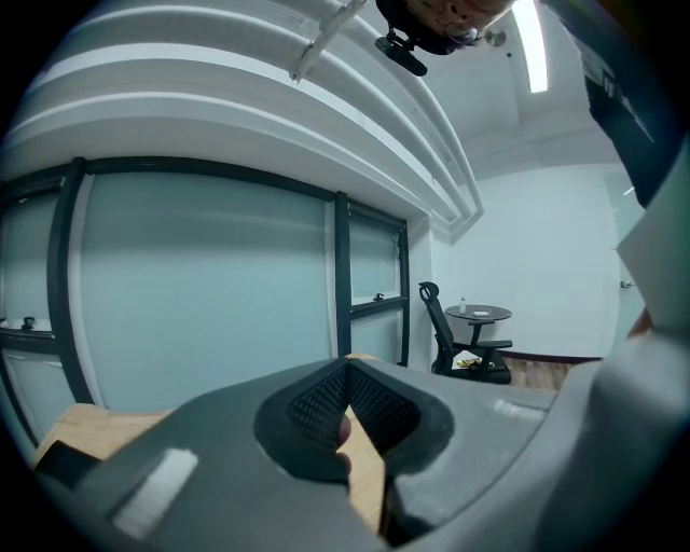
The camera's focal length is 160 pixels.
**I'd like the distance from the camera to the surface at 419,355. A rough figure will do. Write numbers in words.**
one thousand five hundred thirty-five millimetres

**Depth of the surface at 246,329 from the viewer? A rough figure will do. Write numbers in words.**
seven hundred fifty-nine millimetres

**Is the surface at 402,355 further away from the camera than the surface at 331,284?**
yes

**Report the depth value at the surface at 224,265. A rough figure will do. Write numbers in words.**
seven hundred millimetres

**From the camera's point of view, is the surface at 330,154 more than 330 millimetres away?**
yes

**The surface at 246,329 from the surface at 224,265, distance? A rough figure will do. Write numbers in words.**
three hundred forty-six millimetres

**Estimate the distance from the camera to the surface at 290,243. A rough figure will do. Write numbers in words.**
nine hundred thirty-five millimetres

